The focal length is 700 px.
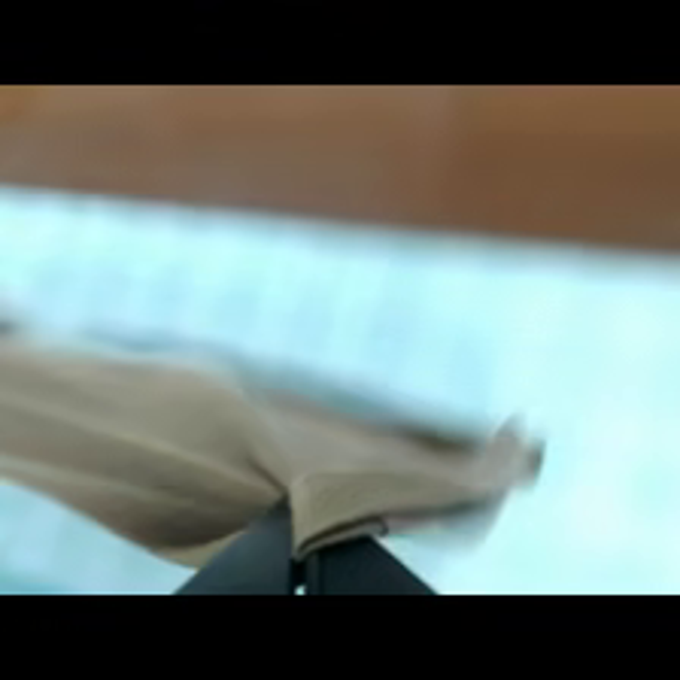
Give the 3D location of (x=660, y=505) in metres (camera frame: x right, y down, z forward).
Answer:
(0.271, 0.095, 0.519)

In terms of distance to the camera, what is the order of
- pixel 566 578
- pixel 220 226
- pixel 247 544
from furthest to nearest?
pixel 220 226 → pixel 566 578 → pixel 247 544

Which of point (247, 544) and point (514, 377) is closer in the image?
point (247, 544)

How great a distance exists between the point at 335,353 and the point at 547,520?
228 mm

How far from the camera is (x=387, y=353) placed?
61.8cm

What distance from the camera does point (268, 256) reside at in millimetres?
688

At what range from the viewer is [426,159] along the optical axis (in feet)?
2.14

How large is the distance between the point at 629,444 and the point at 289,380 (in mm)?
285

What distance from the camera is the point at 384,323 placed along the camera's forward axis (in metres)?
0.63

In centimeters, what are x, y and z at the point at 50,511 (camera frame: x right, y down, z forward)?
(-23.5, 12.8, 66.8)

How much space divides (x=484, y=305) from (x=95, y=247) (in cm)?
42.1

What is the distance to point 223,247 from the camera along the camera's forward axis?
71.1 centimetres

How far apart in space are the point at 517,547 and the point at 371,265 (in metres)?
0.28

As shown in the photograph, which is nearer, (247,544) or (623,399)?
(247,544)

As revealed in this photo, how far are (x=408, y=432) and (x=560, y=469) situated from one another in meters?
0.12

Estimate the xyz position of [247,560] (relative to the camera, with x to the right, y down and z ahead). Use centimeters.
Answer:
(-1.0, 3.8, 14.6)

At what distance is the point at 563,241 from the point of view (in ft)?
1.97

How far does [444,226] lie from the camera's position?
0.64 metres

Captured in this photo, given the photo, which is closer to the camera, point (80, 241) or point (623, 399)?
point (623, 399)

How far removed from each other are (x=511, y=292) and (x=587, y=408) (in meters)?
0.12

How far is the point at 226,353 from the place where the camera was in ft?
2.19

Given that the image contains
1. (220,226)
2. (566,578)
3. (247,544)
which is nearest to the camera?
(247,544)

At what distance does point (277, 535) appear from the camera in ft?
0.53
